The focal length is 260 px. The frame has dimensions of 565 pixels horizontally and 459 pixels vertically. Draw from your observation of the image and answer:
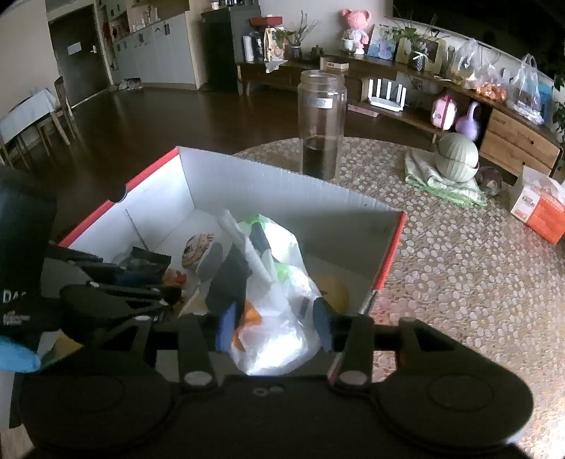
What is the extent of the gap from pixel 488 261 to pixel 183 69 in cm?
323.2

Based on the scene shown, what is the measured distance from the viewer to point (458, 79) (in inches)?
40.80

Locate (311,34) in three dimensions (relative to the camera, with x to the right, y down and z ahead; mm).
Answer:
(280, -1690, 1653)

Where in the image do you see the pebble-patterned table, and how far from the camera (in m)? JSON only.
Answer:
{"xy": [459, 265], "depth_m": 0.292}

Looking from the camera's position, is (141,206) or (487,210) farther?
(487,210)

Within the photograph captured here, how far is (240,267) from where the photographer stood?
0.436 ft

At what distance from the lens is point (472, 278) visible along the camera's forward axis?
276 millimetres

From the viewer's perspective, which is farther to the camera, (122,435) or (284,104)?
(284,104)

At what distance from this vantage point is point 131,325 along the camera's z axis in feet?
0.262

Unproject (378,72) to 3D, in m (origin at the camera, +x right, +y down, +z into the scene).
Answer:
(0.672, -1.126, 1.405)

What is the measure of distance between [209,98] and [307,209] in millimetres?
2573

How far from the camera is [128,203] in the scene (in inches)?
10.59

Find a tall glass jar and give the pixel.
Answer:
(321, 124)

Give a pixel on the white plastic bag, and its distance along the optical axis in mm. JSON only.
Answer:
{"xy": [279, 335], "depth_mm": 121}

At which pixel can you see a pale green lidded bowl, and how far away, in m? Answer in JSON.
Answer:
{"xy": [457, 157], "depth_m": 0.358}

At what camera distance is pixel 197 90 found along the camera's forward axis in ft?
8.261

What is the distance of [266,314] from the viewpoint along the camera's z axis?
0.121 metres

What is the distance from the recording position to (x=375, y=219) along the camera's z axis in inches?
8.86

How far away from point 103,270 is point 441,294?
0.354 metres

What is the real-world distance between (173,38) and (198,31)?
0.390m

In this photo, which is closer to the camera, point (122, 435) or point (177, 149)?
point (122, 435)
